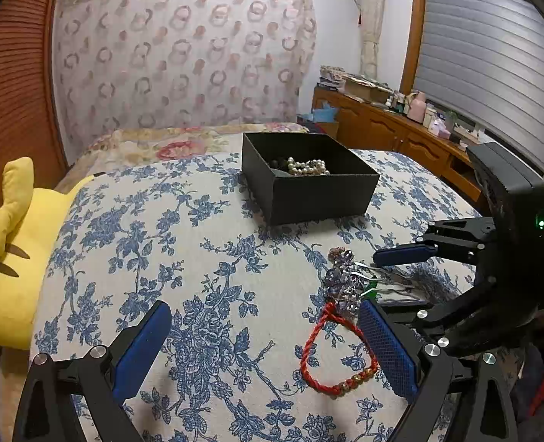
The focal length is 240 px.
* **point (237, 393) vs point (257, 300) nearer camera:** point (237, 393)
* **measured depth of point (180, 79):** 1601 mm
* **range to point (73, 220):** 212 mm
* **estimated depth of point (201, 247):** 208 mm
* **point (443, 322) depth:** 112 mm
